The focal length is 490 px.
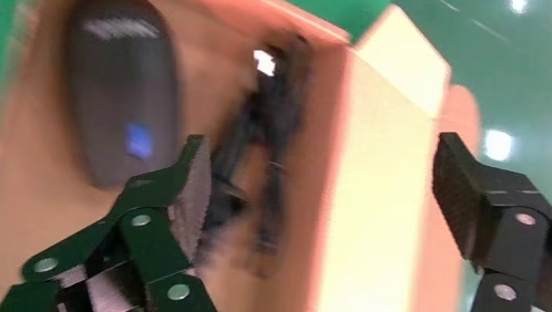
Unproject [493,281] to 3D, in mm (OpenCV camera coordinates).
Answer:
(41, 24, 91)

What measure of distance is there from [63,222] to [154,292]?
18.3 cm

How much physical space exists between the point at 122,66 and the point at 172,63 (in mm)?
29

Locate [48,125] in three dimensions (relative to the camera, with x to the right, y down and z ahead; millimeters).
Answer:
(-116, -16, 249)

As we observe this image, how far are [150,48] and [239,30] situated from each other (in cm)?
7.6

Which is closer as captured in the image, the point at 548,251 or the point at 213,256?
the point at 548,251

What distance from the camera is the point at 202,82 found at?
0.30 m

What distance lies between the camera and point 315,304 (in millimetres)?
299

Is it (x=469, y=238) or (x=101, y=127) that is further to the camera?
(x=101, y=127)

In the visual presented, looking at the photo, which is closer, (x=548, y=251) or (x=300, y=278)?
(x=548, y=251)

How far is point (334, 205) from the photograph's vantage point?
1.013 ft

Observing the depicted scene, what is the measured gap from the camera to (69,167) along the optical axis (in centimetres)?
25.4

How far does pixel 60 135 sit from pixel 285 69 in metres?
0.15

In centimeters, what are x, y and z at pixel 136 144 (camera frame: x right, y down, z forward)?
(-7.2, -0.6, 25.3)

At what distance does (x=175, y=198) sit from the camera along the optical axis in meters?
0.12

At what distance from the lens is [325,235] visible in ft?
0.99

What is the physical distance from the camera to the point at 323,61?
329 mm

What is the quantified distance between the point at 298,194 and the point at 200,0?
137mm

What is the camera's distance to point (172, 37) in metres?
0.27

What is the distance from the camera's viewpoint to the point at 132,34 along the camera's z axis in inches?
9.78

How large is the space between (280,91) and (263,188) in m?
0.07
